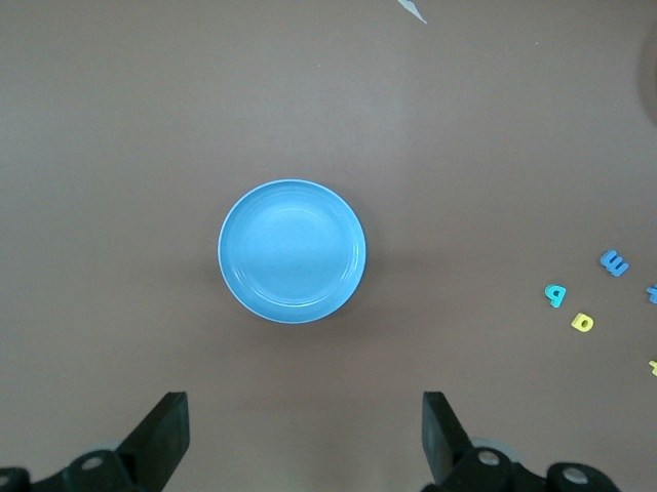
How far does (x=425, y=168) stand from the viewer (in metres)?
0.542

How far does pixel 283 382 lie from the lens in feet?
1.943

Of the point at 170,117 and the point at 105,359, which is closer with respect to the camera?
the point at 170,117

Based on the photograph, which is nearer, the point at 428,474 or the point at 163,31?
the point at 163,31

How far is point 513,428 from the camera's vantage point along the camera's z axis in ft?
2.020

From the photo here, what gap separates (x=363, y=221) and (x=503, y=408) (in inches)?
14.31

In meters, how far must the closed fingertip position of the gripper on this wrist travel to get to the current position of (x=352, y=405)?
0.472

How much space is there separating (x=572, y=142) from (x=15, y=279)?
796 mm

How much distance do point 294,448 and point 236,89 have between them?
20.87 inches

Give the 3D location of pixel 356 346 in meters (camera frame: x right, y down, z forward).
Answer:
(0.037, 0.142, 0.585)

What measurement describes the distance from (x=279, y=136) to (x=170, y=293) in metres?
0.268

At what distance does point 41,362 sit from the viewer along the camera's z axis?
0.577m

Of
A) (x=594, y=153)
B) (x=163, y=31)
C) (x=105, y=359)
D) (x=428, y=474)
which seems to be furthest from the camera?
(x=428, y=474)

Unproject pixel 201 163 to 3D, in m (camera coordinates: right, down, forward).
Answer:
(-0.174, -0.117, 0.532)

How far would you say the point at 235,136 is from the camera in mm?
527

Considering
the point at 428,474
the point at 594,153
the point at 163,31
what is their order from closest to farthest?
the point at 163,31 < the point at 594,153 < the point at 428,474

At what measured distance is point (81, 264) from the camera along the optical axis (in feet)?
1.813

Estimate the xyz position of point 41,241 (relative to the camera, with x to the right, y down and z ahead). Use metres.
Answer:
(-0.401, -0.013, 0.545)

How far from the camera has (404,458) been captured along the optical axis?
2.037 feet

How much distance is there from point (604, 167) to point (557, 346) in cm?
26.8

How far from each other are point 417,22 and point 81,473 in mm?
565

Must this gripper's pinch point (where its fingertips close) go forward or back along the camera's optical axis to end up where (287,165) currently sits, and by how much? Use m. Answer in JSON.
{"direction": "forward", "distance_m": 0.372}

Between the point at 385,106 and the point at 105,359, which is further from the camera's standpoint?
the point at 105,359

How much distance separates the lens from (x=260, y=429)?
60.6 cm

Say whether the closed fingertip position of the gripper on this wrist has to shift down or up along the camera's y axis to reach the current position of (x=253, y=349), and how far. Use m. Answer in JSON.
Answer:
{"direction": "down", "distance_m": 0.082}

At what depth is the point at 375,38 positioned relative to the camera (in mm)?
510

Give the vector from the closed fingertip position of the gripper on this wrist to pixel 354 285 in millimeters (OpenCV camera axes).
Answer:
(42, -15, 379)
